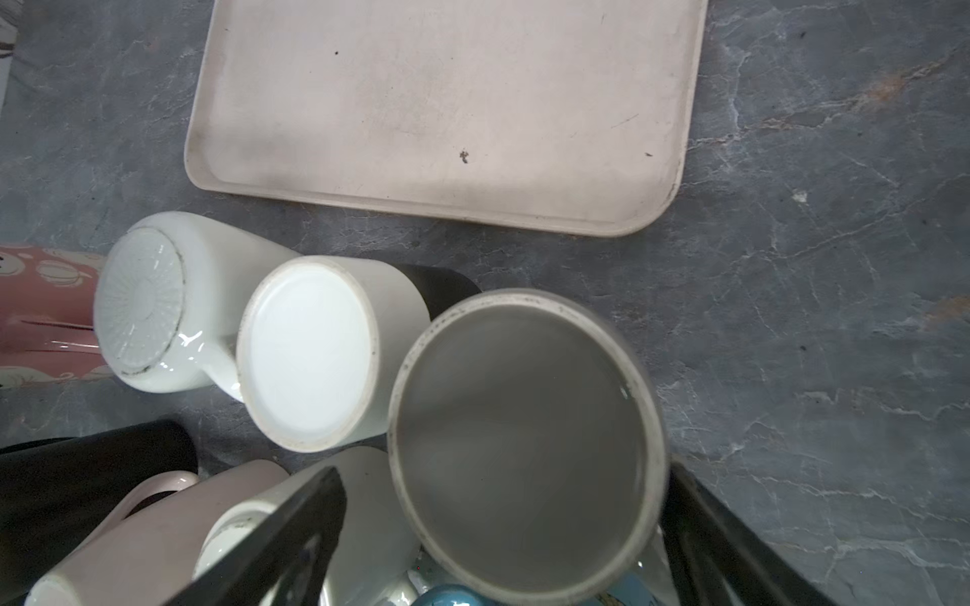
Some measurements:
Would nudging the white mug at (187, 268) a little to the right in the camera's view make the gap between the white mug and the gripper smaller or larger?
Smaller.
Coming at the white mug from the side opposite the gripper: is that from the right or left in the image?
Left.
